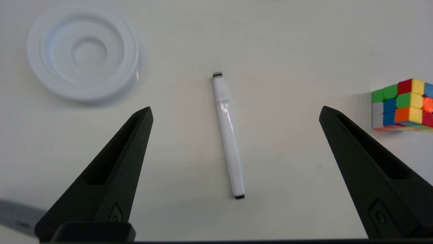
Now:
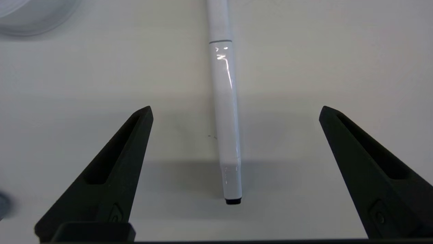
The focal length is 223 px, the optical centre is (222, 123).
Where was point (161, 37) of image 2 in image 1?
[186, 100]
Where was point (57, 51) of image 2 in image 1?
[119, 112]
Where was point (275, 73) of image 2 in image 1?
[254, 117]
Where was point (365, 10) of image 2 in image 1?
[294, 81]
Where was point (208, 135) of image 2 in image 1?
[219, 157]
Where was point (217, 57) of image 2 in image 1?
[222, 109]
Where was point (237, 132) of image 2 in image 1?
[237, 152]
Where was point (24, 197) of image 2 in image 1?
hidden
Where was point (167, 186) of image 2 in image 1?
[195, 195]
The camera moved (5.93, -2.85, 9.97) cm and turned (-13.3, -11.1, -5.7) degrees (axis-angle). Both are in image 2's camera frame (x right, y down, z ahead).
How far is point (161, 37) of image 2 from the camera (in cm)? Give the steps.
Same point in image 1: (186, 100)
Lens distortion: small
With the camera's turn undone = (186, 100) rotated by (13.3, 11.1, 5.7) degrees = (234, 44)
Disparity in x = 234 − 161 = 73 px
Pixels from centre = 234 − 222 = 12 px
Depth = (focal length × move right − pixels from centre × move ahead) / disparity = (223 × 5.93 − 12 × 9.97) / 73 = (1322.39 − 119.64) / 73 = 1202.75 / 73 = 16.5 cm
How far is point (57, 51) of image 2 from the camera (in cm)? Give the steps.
Same point in image 1: (119, 112)
Lens distortion: small
With the camera's turn undone = (119, 112) rotated by (13.3, 11.1, 5.7) degrees = (169, 53)
Disparity in x = 169 − 57 = 112 px
Pixels from centre = 169 − 222 = -53 px
Depth = (focal length × move right − pixels from centre × move ahead) / disparity = (223 × 5.93 − (-53) × 9.97) / 112 = (1322.39 − (-528.41)) / 112 = 1850.8 / 112 = 16.5 cm
